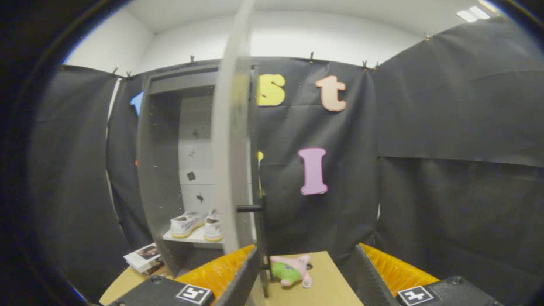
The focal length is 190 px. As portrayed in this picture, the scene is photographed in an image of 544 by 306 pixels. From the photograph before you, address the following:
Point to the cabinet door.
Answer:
[233,137]

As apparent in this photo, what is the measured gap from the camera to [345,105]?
1.104m

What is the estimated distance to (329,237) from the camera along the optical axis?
1.076 m

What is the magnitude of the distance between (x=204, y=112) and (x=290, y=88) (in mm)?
559

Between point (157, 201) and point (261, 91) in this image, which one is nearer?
point (157, 201)

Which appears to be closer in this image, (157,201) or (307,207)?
(157,201)

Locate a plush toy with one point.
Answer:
(291, 270)

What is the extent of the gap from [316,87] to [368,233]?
46.60 inches

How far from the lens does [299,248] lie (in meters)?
1.076

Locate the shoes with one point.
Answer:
(195,224)

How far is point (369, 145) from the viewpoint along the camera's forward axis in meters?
1.089

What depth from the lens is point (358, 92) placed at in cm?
109.9

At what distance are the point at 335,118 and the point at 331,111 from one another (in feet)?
0.184

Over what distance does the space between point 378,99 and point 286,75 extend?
0.628 meters

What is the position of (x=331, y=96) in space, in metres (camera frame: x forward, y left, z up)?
(1.109, -0.359, 0.419)

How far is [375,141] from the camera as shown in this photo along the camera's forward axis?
1.089 meters

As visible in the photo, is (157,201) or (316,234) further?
(316,234)

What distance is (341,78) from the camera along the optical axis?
111.6 cm

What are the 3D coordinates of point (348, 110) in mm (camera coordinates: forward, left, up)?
(1097, -467, 318)

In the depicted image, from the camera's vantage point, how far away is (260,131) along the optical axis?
3.666ft
